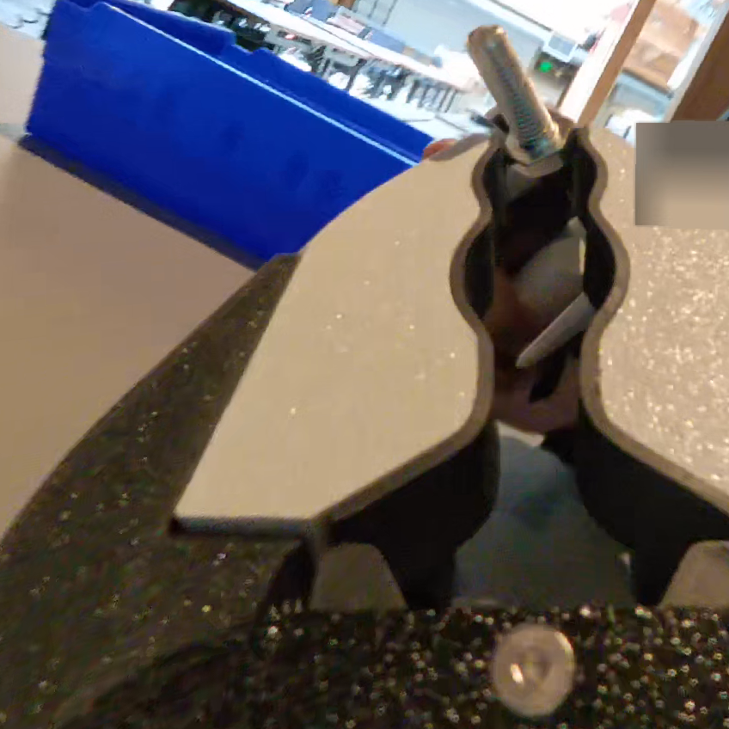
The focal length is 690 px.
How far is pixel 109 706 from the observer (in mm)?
62

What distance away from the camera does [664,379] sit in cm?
7.4

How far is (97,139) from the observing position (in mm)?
485

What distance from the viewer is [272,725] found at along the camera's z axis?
2.24 inches

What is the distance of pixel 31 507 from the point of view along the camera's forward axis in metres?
0.080

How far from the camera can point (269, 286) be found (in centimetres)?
9.6

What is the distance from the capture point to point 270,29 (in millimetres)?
4413

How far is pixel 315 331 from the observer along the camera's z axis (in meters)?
0.088

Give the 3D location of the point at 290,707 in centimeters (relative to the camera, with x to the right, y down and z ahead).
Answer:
(-0.3, 2.2, 5.7)

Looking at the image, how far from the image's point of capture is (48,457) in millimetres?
261
